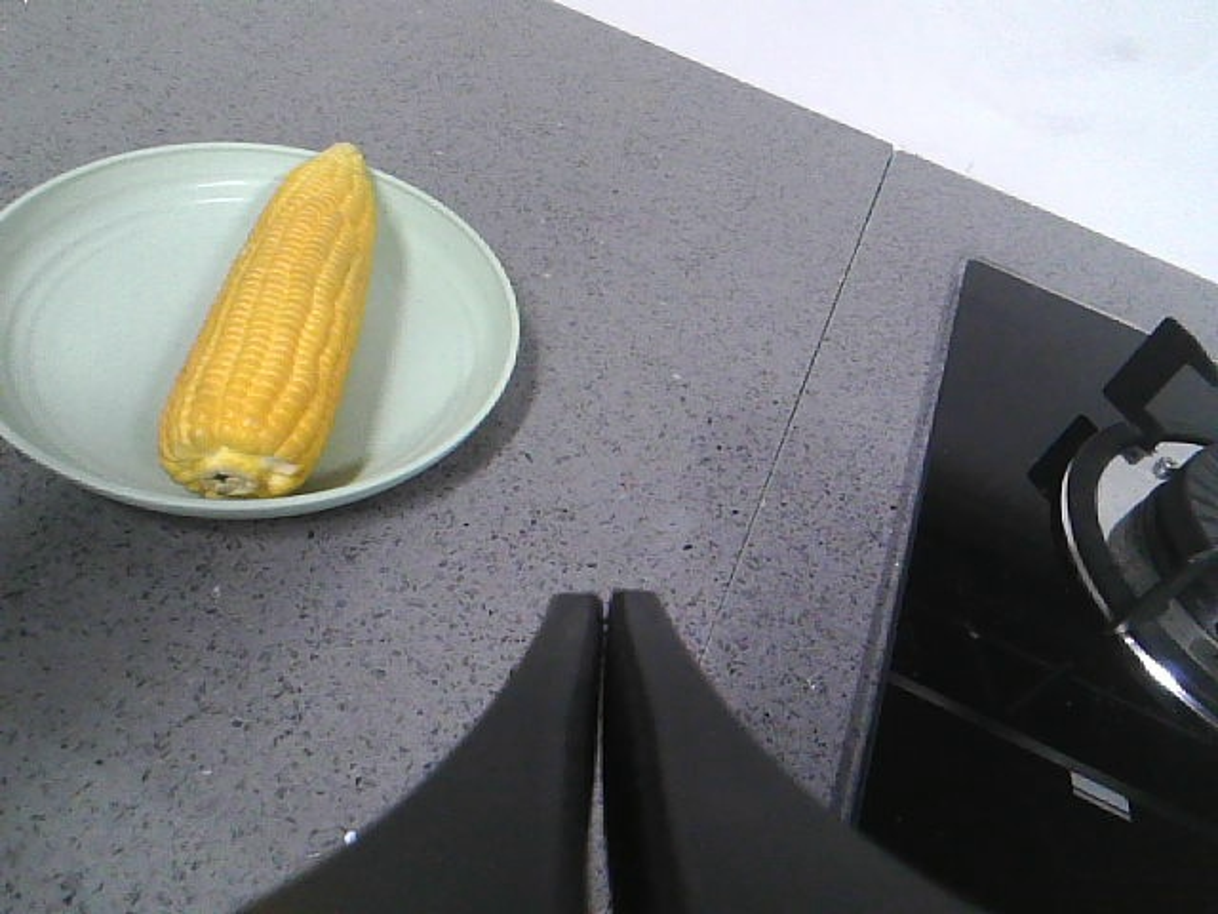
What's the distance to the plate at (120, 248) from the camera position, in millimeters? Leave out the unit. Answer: 376
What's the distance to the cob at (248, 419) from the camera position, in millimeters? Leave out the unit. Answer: 289
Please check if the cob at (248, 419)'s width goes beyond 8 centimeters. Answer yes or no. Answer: No
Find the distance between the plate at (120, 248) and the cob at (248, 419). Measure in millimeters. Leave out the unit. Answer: 139
